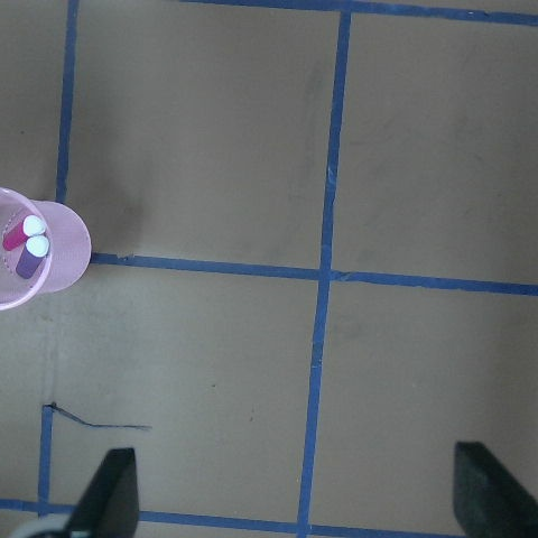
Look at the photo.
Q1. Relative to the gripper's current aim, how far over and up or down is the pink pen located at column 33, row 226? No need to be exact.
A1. Left: 17 centimeters and up: 7 centimeters

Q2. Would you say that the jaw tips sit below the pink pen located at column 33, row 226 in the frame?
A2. Yes

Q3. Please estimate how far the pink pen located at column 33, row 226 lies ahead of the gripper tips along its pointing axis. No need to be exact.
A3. Roughly 21 centimeters

